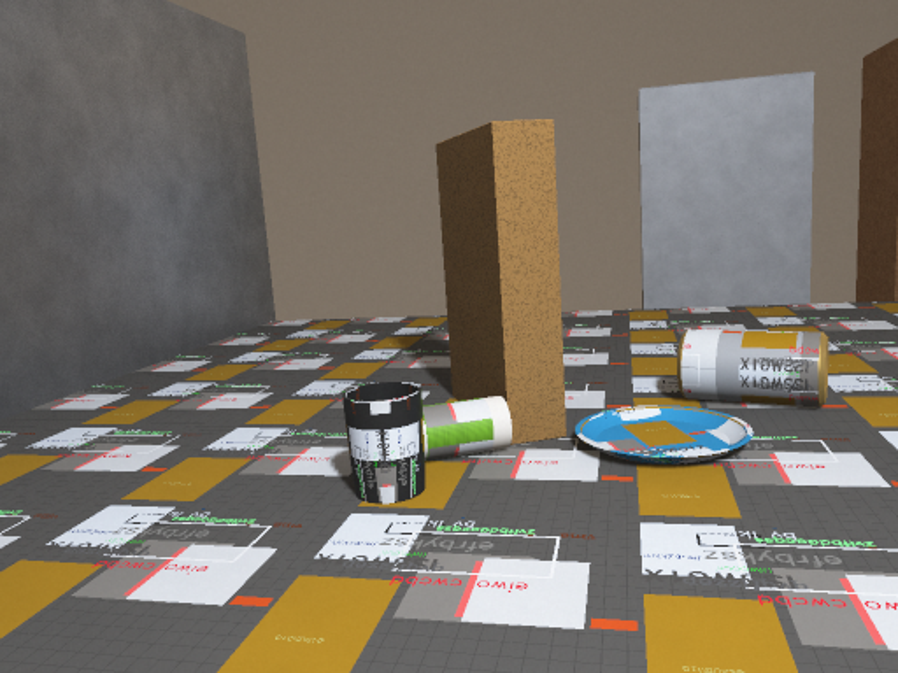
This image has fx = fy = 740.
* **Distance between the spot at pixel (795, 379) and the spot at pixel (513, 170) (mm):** 302
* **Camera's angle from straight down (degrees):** 80
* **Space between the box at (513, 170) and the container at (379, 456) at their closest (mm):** 94
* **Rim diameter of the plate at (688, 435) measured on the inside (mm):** 126
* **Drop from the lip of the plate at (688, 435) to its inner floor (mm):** 9
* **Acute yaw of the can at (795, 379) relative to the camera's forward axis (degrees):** 60
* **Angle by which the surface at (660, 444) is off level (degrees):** 1
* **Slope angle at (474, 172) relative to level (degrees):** 90
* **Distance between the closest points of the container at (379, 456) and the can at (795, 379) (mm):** 277
